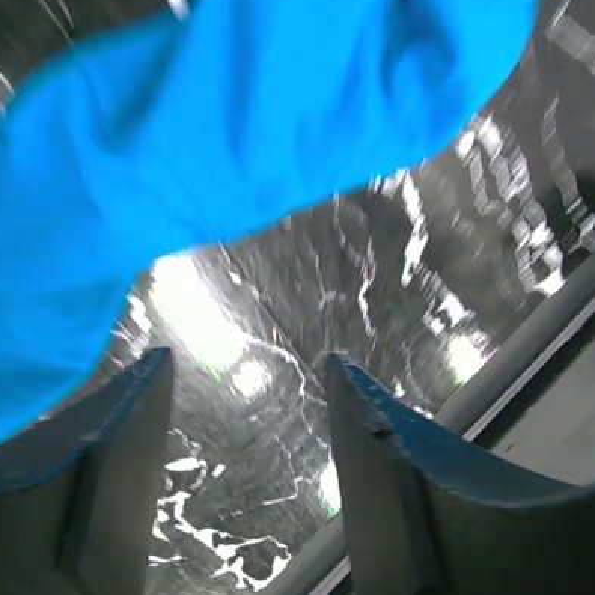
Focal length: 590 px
[INFO] the blue cloth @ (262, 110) range from camera (cm): 21.2
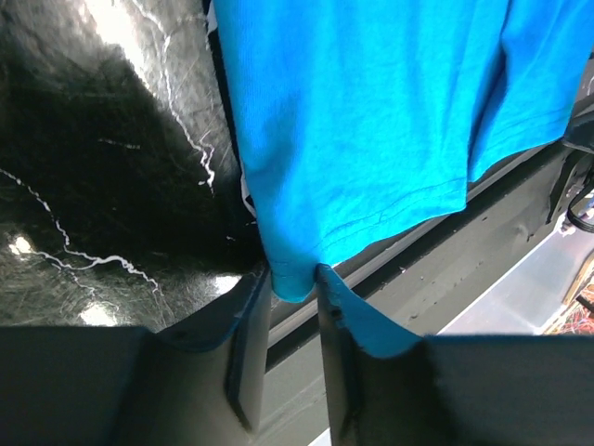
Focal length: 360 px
[INFO] the blue shirt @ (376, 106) range from camera (cm): 13.6
